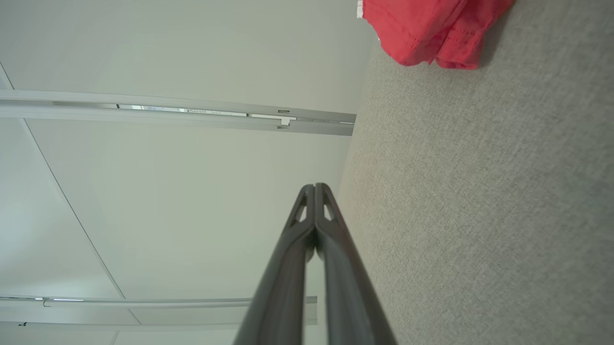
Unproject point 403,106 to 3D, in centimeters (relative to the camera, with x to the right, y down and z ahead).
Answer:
(9.7, -6.7, 23.5)

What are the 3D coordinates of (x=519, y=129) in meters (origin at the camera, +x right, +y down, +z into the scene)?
(0.116, -0.024, 0.124)

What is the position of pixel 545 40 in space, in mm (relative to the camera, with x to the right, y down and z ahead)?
(120, -67, 111)

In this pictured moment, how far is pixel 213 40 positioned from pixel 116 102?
32.2 centimetres

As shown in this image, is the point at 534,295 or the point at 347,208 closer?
the point at 534,295

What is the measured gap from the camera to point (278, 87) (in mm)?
619

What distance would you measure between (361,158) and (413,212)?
14.0 cm

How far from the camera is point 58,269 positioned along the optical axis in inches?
37.16

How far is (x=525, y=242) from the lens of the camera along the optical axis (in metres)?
0.121

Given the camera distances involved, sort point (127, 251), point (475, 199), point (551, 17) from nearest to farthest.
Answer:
1. point (551, 17)
2. point (475, 199)
3. point (127, 251)

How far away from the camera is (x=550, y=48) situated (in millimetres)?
109

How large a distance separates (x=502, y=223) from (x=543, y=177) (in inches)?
1.36

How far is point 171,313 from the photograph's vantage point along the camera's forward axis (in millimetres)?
1110

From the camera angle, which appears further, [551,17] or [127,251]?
[127,251]

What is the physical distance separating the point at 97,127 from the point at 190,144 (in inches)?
10.31

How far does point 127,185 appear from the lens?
74.7cm

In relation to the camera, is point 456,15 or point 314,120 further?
point 314,120

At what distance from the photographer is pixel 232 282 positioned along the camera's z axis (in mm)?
1002

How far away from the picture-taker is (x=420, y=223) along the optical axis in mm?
203

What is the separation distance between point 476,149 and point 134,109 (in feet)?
2.514

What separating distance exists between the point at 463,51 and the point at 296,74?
512 mm

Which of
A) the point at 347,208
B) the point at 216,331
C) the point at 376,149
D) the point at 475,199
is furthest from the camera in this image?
the point at 216,331

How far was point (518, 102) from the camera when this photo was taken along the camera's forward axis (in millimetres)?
125
